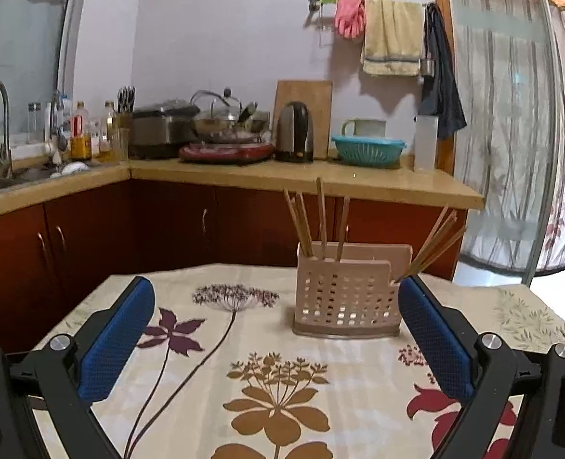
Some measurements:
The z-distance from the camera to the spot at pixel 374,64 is 106 centimeters.
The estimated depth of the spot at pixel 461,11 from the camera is 105 centimeters.
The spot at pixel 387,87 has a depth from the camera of 114 centimeters.
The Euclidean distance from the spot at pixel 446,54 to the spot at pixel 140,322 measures 133 centimeters.
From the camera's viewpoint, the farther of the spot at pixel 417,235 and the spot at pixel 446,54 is the spot at pixel 446,54.
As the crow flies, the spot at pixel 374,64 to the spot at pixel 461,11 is 75 centimeters.
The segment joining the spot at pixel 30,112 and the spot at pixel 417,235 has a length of 167 centimeters.
